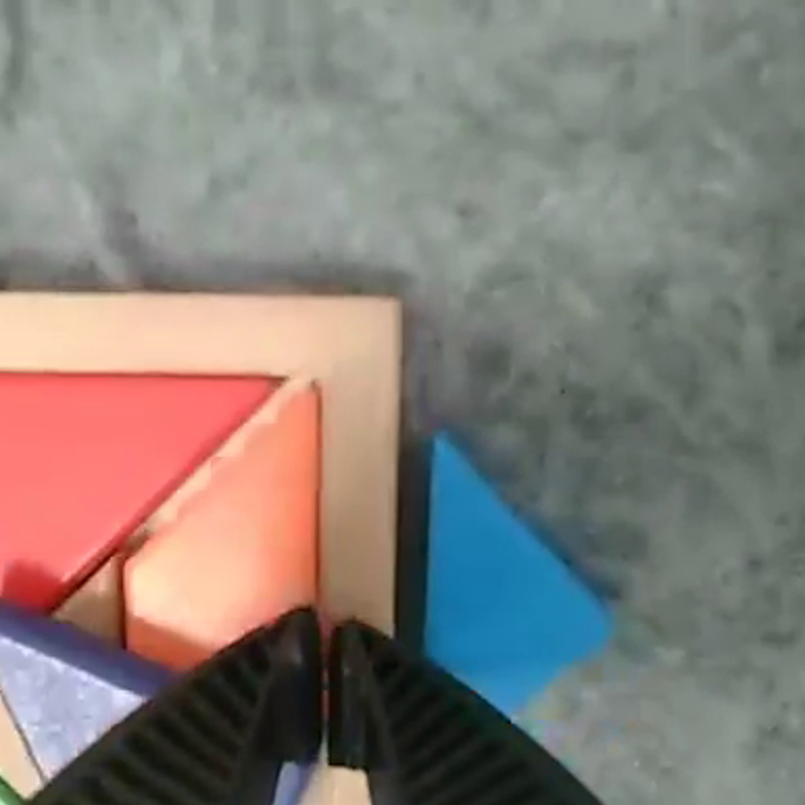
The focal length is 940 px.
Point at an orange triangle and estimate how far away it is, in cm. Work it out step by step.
Location: (242, 541)
Edges: (140, 653), (320, 474)
Size in pixels = sqrt((320 - 140)^2 + (653 - 474)^2) = 254 px
Actual size ≈ 3.4 cm
Depth = focal length * actual size / size in pixels = 940 * 3.4 / 254 = 12.6 cm
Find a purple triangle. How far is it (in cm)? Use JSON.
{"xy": [55, 689], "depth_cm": 11.9}
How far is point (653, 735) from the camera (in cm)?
13.1
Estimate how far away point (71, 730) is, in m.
0.12
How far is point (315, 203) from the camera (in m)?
0.12
